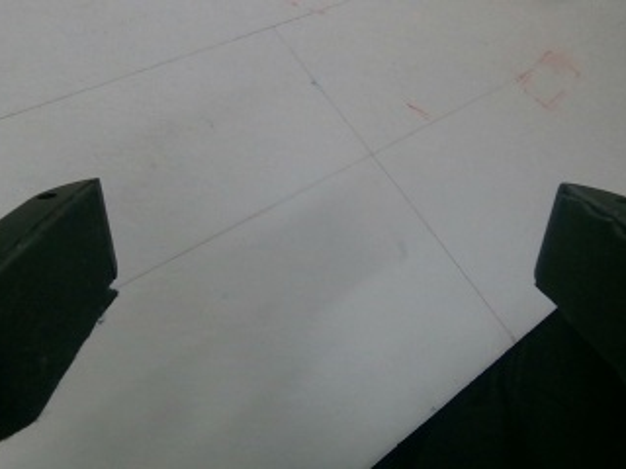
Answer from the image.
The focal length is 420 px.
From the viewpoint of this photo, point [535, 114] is 24.4 cm away.
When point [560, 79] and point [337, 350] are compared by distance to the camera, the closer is point [337, 350].
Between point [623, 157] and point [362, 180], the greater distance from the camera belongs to point [623, 157].
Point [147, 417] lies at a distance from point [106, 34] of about 17.8 cm.
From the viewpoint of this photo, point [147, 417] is 14.3 cm away.
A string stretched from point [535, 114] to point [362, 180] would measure 11.9 cm.
